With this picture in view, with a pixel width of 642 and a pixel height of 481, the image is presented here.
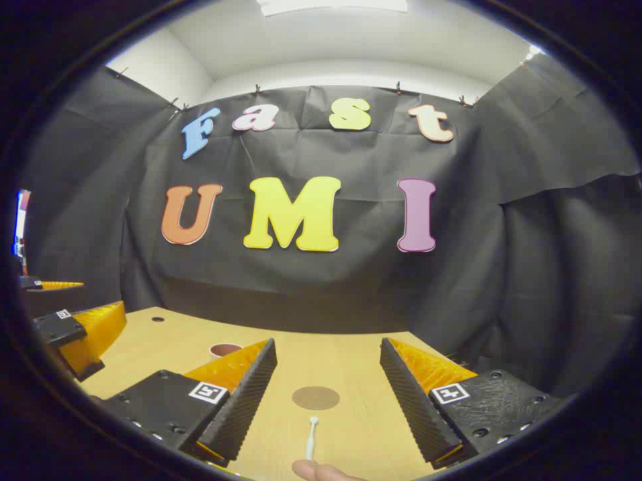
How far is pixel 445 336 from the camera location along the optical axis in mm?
677

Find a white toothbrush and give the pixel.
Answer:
(311, 438)

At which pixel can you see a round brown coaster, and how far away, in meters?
[315,397], 0.324 meters

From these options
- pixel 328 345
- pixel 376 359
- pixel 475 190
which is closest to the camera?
pixel 376 359

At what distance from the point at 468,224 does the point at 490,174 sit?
1.086ft

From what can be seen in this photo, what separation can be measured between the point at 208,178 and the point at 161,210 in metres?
0.322

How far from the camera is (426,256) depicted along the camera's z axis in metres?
0.715

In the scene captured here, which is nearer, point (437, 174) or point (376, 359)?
point (376, 359)

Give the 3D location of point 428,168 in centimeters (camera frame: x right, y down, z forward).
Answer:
(43.3, -34.1, 75.3)

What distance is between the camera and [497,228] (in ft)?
2.189

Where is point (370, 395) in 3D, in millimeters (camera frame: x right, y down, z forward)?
(98, 368, 329)

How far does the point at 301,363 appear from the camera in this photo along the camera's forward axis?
0.488 metres

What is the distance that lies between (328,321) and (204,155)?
3.362ft

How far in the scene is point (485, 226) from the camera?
2.268 feet

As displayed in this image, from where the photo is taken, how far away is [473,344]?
2.112 feet

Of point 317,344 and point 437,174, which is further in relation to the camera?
point 437,174

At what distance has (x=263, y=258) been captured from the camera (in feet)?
2.540

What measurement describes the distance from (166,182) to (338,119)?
0.926 metres

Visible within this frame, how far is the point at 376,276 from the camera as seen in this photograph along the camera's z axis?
731 millimetres
